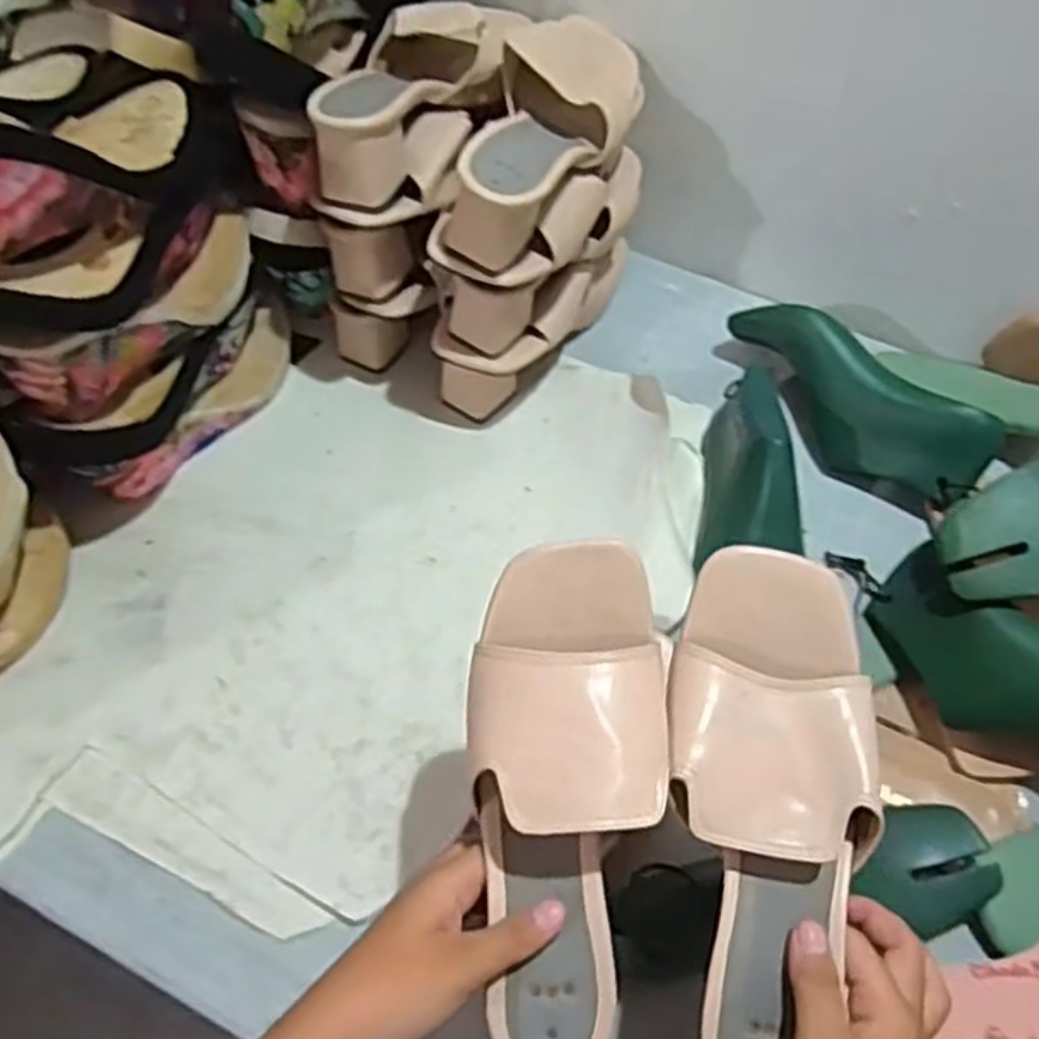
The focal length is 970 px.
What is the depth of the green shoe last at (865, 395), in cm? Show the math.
Opposite edges: (728, 324), (978, 480)
Real span ≈ 22.8 cm
Span in pixels = √((978 - 728)² + (480 - 324)²) = 295 px
Depth = focal length × real span / span in pixels = 970 × 22.8 / 295 = 75.0 cm
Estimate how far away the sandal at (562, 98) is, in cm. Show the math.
Opposite edges: (584, 16), (492, 275)
Real span ≈ 18.7 cm
Span in pixels = √((584 - 492)² + (275 - 16)²) = 275 px
Depth = focal length × real span / span in pixels = 970 × 18.7 / 275 = 66.0 cm
